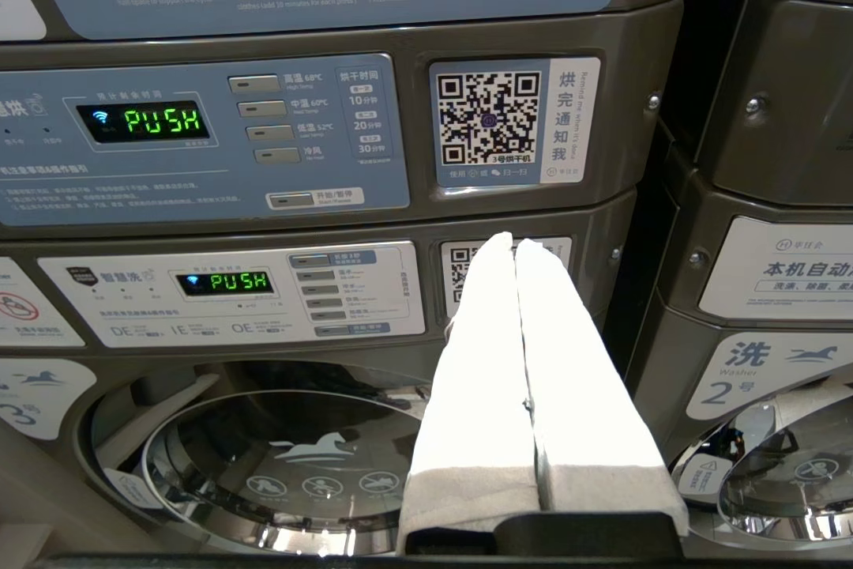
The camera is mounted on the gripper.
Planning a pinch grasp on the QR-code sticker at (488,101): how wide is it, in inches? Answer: It measures about 2.4 inches.
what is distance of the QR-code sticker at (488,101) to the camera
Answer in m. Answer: Roughly 0.309 meters from the viewpoint.
